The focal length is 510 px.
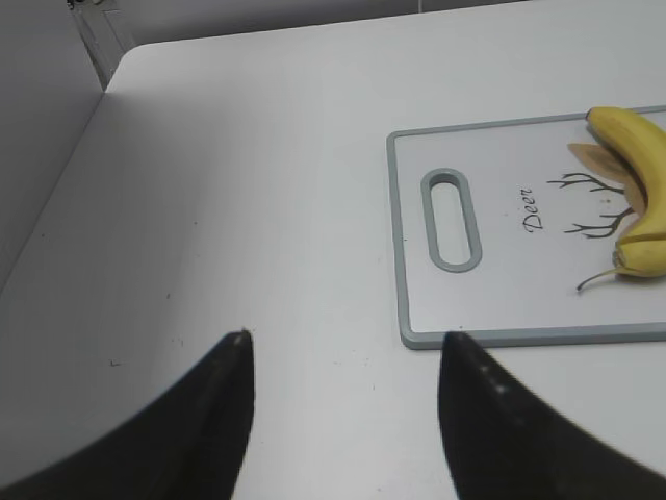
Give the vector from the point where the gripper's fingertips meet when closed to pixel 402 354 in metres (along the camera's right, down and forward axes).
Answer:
(0.043, 0.051, 0.232)

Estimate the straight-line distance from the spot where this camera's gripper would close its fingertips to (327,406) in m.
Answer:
0.229

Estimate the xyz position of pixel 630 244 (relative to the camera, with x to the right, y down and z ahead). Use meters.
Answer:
(0.202, 0.007, 0.355)

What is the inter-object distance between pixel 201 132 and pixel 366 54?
0.695ft

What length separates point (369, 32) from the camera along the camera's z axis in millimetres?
621

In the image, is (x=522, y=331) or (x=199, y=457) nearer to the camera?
(x=199, y=457)

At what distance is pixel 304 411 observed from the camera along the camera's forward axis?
334mm

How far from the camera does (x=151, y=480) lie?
0.064 m

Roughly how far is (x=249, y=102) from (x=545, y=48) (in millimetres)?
329

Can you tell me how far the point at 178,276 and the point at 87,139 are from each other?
0.229 metres

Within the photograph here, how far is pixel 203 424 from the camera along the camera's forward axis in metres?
0.084

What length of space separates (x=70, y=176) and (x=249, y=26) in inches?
12.84

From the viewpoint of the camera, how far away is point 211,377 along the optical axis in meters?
0.094

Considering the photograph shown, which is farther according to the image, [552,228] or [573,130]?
[573,130]

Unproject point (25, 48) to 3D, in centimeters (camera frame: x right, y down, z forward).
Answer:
(-28.4, -16.9, 47.0)

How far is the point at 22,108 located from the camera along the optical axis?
0.463 metres

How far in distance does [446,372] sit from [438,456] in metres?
0.228

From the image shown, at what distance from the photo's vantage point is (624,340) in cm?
34.1

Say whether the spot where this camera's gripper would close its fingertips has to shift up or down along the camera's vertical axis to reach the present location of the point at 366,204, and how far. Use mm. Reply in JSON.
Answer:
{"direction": "up", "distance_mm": 58}

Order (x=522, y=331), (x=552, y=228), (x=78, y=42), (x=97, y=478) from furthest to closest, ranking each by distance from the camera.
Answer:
(x=78, y=42), (x=552, y=228), (x=522, y=331), (x=97, y=478)

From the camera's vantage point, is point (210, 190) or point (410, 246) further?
point (210, 190)

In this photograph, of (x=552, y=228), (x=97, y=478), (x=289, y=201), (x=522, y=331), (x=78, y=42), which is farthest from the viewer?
(x=78, y=42)

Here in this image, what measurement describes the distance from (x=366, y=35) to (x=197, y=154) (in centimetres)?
26.0

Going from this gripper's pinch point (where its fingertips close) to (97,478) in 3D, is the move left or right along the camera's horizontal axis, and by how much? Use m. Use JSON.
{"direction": "left", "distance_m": 0.032}

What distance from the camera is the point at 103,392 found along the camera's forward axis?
35.7 centimetres

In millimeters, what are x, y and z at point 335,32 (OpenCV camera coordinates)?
(-2, -246, 629)

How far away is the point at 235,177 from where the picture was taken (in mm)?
482
